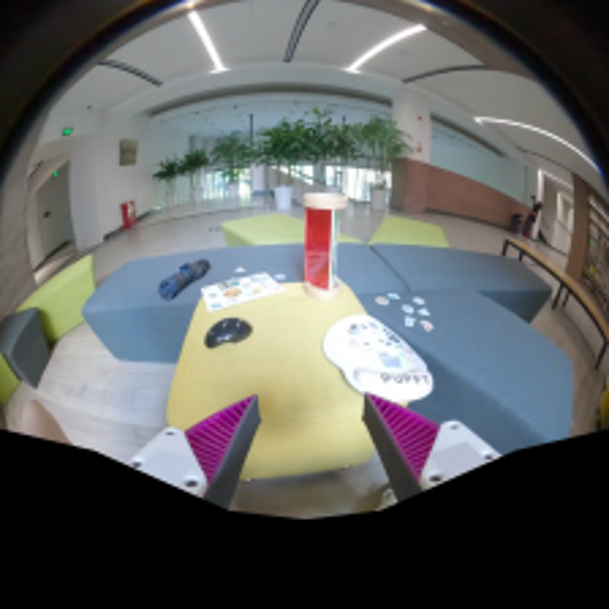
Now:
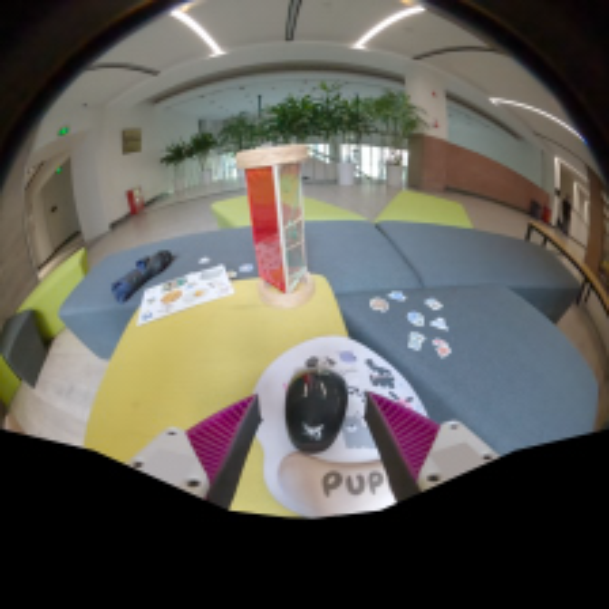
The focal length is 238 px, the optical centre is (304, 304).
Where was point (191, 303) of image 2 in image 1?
[253, 296]
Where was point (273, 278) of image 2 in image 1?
[317, 280]
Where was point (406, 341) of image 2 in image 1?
[403, 321]
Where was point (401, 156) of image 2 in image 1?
[385, 180]
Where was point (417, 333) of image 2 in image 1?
[409, 317]
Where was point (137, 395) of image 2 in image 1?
[231, 356]
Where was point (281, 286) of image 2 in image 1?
[325, 285]
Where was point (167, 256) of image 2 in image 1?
[205, 265]
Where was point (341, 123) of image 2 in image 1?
[330, 148]
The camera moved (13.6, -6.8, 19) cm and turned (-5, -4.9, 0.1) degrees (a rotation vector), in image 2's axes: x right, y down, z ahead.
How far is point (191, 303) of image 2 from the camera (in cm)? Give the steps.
In image 1: (253, 296)
Lens distortion: too large to triangulate
Depth ≈ 41.9 cm
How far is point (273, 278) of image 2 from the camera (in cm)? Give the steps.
In image 1: (317, 280)
Lens distortion: small
Corrected for the turn = (317, 280) rotated by (5, 4.9, -0.1) degrees = (338, 258)
Parallax in x = 338 - 273 = 65 px
Pixels from centre = 338 - 304 = 34 px
Depth = (focal length × move right - pixels from centre × move ahead) / parallax = (238 × 13.6 - 34 × 19) / 65 = (3236.8 - 646) / 65 = 2590.8 / 65 = 39.9 cm
